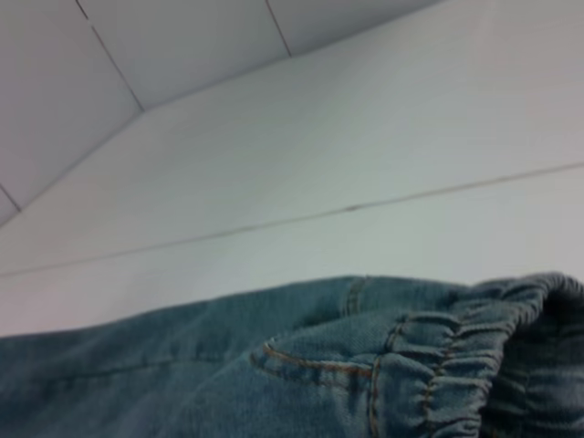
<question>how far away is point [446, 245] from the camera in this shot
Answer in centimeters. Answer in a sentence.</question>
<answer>Looking through the camera, point [446, 245] is about 36.3 cm away.</answer>
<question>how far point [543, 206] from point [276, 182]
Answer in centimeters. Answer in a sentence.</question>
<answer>Taking depth into account, point [543, 206] and point [276, 182] are 28.9 cm apart.</answer>
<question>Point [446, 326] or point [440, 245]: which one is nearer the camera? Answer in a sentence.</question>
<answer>From the camera's viewpoint, the closer of point [446, 326] and point [440, 245] is point [446, 326].</answer>
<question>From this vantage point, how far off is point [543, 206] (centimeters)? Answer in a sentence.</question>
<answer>Judging by eye, point [543, 206] is 35.2 cm from the camera.</answer>
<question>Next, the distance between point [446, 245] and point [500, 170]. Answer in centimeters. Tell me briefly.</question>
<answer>Straight-line distance, point [446, 245] to point [500, 170]: 8.8 cm.</answer>
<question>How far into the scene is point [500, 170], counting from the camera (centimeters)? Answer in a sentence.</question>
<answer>The distance between the lens and point [500, 170] is 41.0 cm.</answer>
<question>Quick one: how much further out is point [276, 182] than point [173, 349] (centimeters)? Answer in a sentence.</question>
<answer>Point [276, 182] sits deeper in the scene than point [173, 349], by 20.8 cm.</answer>
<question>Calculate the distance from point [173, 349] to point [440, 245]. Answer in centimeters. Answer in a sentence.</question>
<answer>The distance of point [173, 349] from point [440, 245] is about 19.0 cm.</answer>
